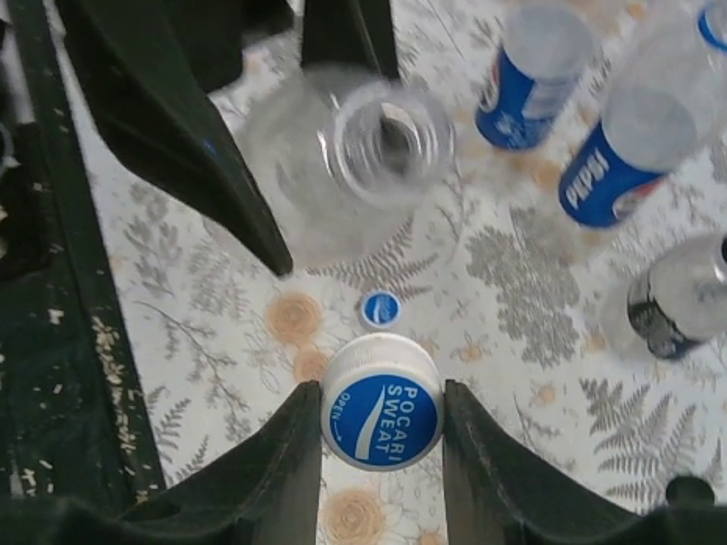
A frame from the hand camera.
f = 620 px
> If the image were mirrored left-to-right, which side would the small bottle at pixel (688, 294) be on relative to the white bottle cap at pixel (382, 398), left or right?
left
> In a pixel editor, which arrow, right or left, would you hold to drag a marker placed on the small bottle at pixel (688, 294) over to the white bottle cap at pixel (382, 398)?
left
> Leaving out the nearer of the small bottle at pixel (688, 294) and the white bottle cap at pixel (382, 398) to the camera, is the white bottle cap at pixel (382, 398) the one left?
no
